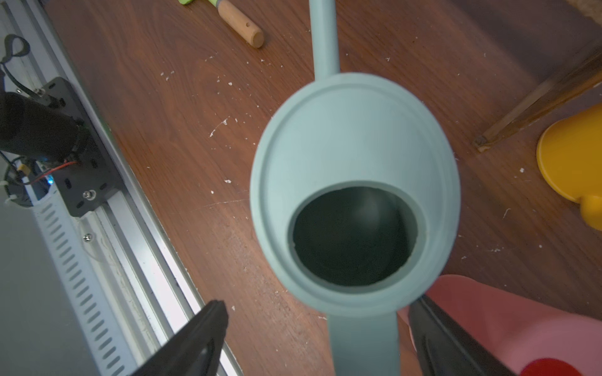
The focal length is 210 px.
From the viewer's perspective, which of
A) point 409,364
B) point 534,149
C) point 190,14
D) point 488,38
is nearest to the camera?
point 409,364

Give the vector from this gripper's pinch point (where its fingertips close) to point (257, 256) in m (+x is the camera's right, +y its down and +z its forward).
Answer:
(-0.064, 0.023, 0.152)

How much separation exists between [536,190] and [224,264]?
1.170 feet

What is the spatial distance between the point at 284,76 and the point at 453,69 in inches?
8.32

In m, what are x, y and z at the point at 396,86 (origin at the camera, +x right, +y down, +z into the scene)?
(0.026, -0.029, 0.064)

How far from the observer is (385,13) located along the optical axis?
28.0cm

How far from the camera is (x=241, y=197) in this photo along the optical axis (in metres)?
0.261

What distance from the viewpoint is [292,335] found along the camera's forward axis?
227 mm

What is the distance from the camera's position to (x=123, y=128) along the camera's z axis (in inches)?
11.76

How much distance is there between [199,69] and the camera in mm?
300

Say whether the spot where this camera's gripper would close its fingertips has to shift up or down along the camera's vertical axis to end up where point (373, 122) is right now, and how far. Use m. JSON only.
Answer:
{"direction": "up", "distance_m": 0.069}

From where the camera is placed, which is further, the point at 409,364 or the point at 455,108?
the point at 455,108

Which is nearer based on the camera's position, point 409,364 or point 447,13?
point 409,364

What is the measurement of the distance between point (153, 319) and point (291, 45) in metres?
0.366

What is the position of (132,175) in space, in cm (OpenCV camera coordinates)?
(-24.0, -1.8, 28.2)

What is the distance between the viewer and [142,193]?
0.278m

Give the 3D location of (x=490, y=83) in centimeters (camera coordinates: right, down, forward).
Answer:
(21.3, -11.8, 25.0)

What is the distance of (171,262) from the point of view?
0.849ft

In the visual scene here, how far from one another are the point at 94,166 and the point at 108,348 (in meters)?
0.208

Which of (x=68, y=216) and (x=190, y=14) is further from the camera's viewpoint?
(x=190, y=14)

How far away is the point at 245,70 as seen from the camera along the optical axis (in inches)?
11.42

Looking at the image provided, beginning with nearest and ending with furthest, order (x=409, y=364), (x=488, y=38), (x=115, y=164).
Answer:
(x=409, y=364)
(x=488, y=38)
(x=115, y=164)

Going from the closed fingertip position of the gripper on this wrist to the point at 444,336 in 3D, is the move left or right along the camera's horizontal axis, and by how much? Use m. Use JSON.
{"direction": "right", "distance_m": 0.043}

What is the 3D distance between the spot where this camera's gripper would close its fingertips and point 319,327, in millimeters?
156

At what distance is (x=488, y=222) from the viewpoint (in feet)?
0.737

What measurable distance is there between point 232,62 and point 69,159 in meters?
0.243

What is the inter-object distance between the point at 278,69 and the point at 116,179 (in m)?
0.251
